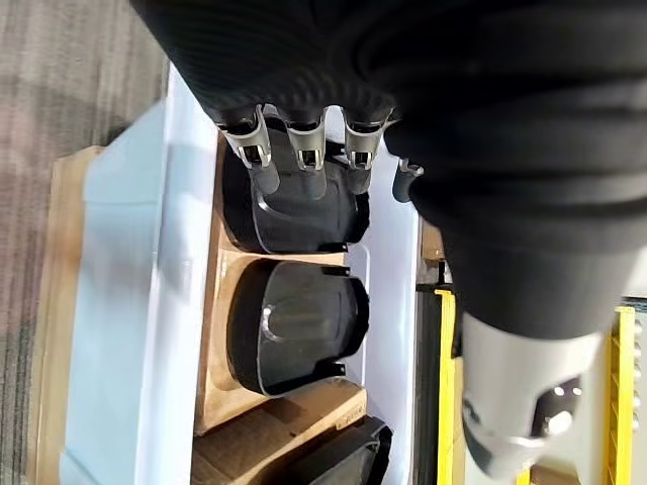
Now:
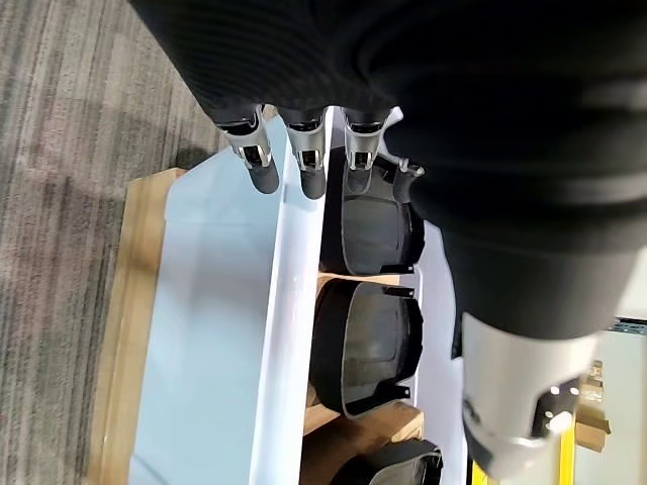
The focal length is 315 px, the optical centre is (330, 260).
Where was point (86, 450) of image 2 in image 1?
[23, 448]
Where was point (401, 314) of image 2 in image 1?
[346, 294]
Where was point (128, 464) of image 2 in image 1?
[60, 457]
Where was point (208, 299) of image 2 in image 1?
[122, 284]
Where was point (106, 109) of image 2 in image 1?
[24, 83]
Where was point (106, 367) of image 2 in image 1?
[38, 360]
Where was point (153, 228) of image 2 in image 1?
[75, 211]
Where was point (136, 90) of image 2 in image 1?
[59, 62]
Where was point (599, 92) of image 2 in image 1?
on the gripper
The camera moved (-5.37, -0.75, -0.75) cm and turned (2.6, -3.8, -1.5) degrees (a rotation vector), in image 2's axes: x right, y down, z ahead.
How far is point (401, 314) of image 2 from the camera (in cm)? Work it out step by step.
Match in image 1: (346, 294)
Lens distortion: small
Without the rotation = (346, 294) rotated by (-2.6, 3.8, 1.5) degrees = (366, 309)
Shift in x = 366 - 401 = -35 px
Pixels from centre = 366 - 330 = 36 px
Depth = (focal length * move right - pixels from centre * move ahead) / shift = (315 * (-5.37) - 36 * (-0.75)) / (-35) = (-1691.55 - (-27)) / (-35) = -1664.55 / (-35) = 47.6 cm
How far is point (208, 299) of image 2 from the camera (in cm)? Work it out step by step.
Match in image 1: (122, 284)
Lens distortion: small
Without the rotation = (122, 284) rotated by (-2.6, 3.8, 1.5) degrees = (149, 292)
Shift in x = 149 - 208 = -59 px
Pixels from centre = 149 - 330 = -181 px
Depth = (focal length * move right - pixels from centre * move ahead) / shift = (315 * (-5.37) - (-181) * (-0.75)) / (-59) = (-1691.55 - 135.75) / (-59) = -1827.3 / (-59) = 31.0 cm
